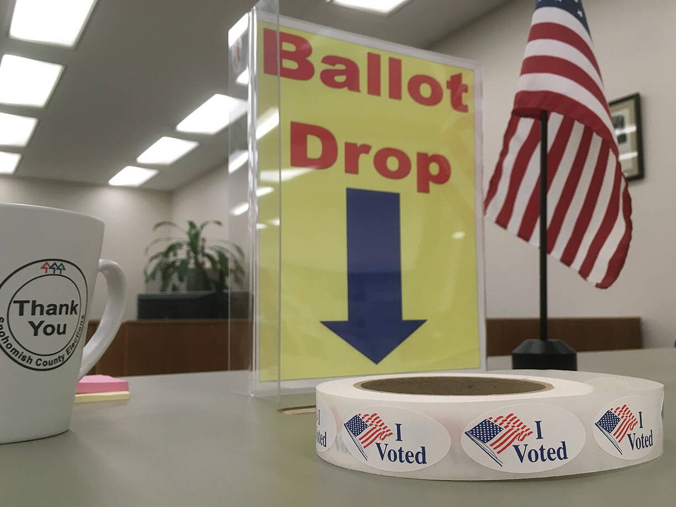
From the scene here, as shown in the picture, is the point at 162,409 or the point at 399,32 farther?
the point at 399,32

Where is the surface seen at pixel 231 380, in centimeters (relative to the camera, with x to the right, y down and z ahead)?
(-9, 11, 54)

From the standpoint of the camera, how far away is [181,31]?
13.5ft

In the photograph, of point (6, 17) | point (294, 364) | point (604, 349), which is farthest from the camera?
point (6, 17)

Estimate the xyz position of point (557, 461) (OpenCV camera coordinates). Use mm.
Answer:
(86, 81, 239)

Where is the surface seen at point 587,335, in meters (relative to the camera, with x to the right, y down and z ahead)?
(1.17, 0.39, 2.88)

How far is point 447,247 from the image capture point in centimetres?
64

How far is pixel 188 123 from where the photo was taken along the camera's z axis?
5.97m

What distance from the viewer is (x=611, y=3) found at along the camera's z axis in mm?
3133

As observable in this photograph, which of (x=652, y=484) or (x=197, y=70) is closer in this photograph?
(x=652, y=484)

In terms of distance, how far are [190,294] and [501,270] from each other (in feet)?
6.52

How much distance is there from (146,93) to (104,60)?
649 millimetres

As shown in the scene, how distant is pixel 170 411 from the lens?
1.43 feet

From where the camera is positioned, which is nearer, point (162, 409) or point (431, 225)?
point (162, 409)

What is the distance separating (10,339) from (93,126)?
6.27 meters

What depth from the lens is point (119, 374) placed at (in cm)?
321

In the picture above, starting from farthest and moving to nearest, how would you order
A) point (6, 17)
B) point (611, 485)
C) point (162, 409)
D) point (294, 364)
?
point (6, 17) > point (294, 364) > point (162, 409) > point (611, 485)

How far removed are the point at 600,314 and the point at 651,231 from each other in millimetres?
500

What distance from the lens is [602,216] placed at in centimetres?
117

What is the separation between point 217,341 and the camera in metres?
3.22

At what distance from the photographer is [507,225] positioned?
1.25 metres

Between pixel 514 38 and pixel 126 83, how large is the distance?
122 inches

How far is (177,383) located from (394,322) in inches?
8.8
